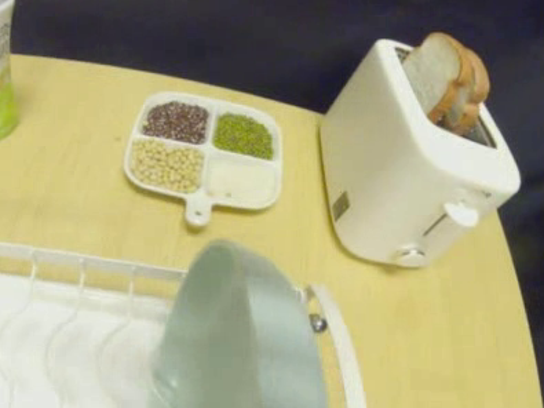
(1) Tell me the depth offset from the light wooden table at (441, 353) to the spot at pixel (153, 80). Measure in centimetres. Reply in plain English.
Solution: The distance from the camera to the spot at pixel (153, 80) exceeds that to the light wooden table at (441, 353) by 16.8 cm.
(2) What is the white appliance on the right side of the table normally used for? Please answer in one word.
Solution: Toasting
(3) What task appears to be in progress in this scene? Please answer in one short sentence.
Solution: A bowl appears to be held or placed at the white rack.
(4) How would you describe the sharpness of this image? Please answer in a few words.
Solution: Slightly blurry and soft
